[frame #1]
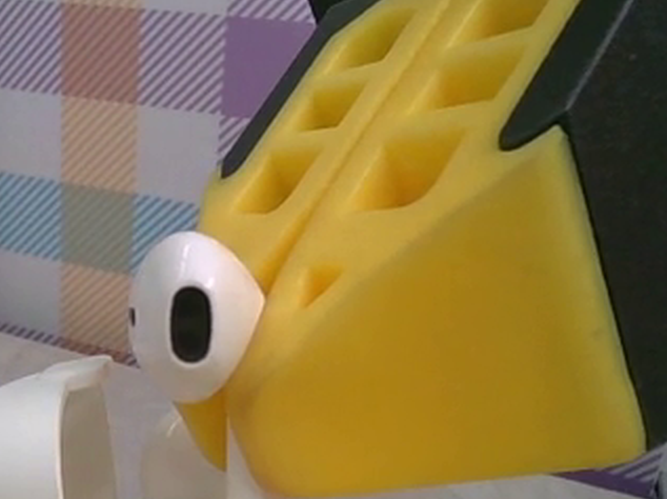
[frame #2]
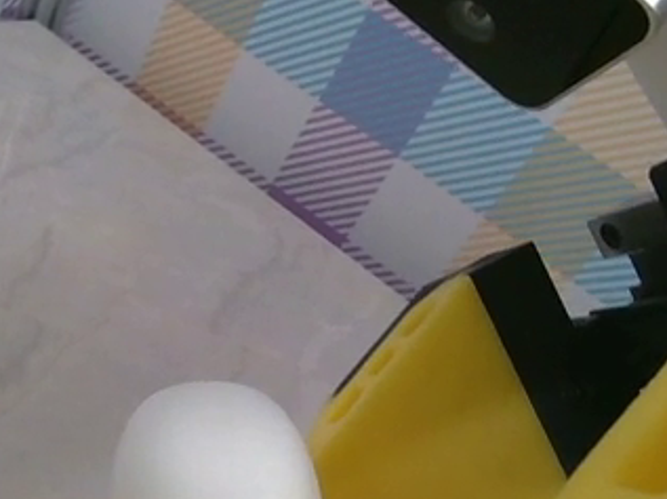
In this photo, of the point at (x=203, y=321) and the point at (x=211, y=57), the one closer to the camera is the point at (x=203, y=321).
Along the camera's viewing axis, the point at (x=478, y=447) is 6 in out.
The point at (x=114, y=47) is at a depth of 32 in.
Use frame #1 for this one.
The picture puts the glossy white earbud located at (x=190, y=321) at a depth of 3 in.
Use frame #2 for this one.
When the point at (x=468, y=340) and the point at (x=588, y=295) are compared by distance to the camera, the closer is the point at (x=468, y=340).
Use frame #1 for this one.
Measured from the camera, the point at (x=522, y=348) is 3 in away.
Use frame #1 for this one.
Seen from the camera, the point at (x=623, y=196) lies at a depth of 3 in.
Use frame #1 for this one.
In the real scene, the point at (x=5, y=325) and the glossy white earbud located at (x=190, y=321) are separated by 37 in, point to point.
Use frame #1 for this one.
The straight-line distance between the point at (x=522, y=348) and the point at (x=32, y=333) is 36 in.
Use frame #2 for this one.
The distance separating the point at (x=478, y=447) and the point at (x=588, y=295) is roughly 22 in.
